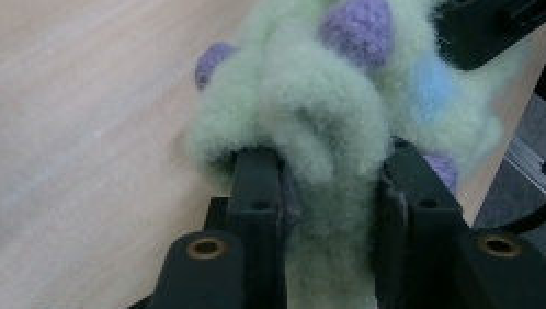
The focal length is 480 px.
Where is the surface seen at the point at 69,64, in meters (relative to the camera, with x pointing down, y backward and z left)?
(-0.027, -0.141, 0.060)

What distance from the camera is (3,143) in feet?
0.41

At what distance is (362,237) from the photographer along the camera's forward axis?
9.3 centimetres

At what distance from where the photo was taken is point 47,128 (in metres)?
0.13

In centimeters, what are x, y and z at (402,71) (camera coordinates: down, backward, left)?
(-1.6, -8.9, -2.5)

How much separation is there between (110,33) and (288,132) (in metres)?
0.09

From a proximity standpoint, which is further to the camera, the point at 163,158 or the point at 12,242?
the point at 163,158

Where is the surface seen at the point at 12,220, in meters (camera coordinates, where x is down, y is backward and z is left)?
(0.016, -0.118, 0.064)

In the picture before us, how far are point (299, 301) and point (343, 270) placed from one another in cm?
1.3

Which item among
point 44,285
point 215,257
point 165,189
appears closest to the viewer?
point 215,257

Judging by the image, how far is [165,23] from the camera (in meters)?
0.16

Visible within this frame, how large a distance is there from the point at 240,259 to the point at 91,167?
8.0cm

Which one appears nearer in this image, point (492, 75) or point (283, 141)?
point (283, 141)

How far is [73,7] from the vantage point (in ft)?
0.49

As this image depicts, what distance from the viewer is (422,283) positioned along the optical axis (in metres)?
0.07

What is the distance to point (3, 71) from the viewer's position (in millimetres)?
133

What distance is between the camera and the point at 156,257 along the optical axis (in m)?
0.13

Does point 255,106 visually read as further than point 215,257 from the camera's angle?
Yes

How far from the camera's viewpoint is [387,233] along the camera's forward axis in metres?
0.09

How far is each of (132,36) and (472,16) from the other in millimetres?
103

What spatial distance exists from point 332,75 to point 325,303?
0.05 metres

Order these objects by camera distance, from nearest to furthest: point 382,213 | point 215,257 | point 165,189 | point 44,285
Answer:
point 215,257, point 382,213, point 44,285, point 165,189
